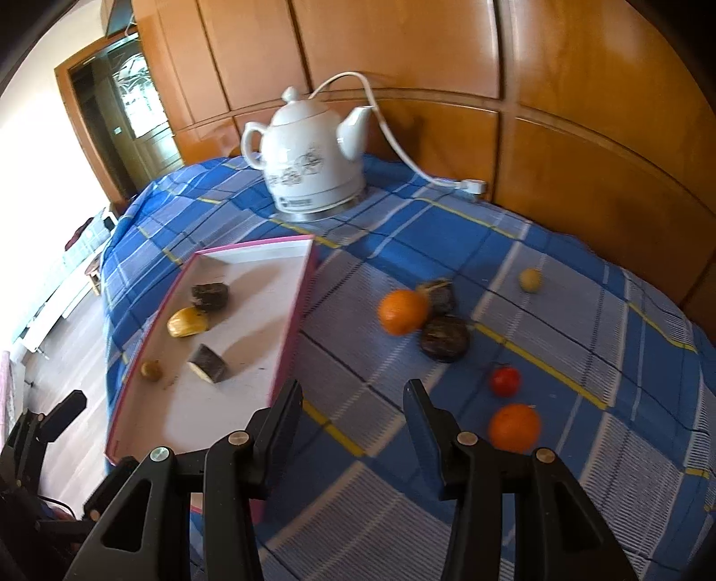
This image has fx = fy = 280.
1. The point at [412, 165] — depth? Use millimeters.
About 337 mm.
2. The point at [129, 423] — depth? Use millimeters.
About 212 mm.
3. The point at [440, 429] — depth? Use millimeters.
About 81 mm.
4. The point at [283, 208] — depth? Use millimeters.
About 391 mm.
